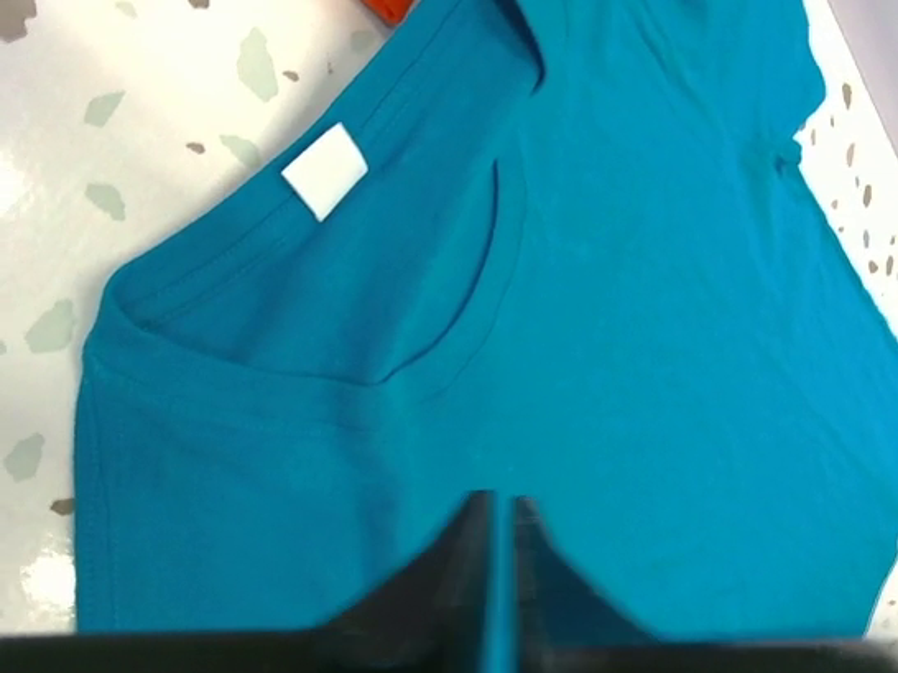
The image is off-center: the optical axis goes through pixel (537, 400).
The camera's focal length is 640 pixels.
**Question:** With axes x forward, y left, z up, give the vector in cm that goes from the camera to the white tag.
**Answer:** (22.3, 7.5, 7.9)

